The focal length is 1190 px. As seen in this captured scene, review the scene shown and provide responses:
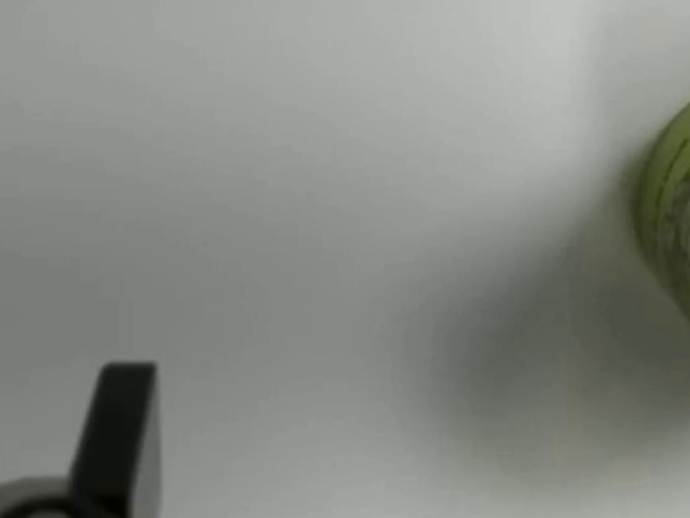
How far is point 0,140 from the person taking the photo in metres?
0.338

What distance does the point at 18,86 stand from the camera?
0.333 meters

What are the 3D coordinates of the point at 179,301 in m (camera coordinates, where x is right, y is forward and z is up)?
(-0.050, 0.356, -0.013)

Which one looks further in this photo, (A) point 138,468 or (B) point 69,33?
(B) point 69,33

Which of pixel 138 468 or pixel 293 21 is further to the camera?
pixel 293 21

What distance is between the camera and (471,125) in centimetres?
34.1

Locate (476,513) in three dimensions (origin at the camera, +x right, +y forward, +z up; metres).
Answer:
(0.041, 0.382, -0.081)

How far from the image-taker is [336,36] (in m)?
0.332

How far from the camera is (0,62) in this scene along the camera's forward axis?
33.1 centimetres

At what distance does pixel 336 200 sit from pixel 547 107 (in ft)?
0.213

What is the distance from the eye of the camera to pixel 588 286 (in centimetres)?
35.8

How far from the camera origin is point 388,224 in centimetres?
35.0

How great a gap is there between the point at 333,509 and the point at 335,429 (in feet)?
0.093

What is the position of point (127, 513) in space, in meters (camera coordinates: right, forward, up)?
(-0.023, 0.126, -0.027)

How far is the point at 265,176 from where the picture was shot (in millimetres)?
344

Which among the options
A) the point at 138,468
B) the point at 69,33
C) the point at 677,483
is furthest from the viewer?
the point at 677,483

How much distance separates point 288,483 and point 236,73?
131 mm

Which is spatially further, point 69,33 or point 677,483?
point 677,483

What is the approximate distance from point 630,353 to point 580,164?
62 mm

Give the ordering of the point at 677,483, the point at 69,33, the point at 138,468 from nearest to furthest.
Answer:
the point at 138,468 < the point at 69,33 < the point at 677,483

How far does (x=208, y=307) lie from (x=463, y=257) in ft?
0.254

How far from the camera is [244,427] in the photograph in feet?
1.215

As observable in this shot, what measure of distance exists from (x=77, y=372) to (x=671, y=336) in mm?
180
